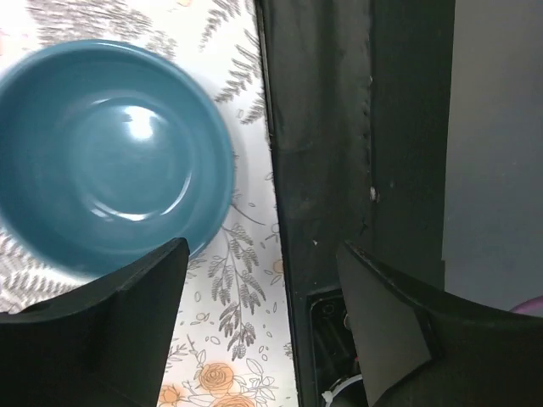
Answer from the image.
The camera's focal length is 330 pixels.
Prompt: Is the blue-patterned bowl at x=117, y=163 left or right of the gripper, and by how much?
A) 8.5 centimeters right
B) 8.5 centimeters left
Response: B)

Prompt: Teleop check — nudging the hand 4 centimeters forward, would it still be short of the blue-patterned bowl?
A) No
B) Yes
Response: B)

